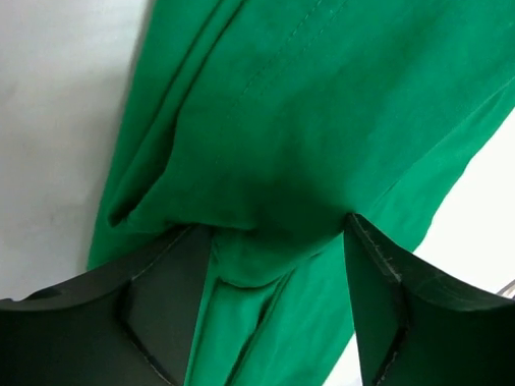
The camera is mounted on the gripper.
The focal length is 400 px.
How far is the green cloth at x=358, y=80 beyond where the jaws currently end, along the gripper axis?
roughly 1.3 inches
Left or right of the gripper: the green cloth at x=358, y=80?
right
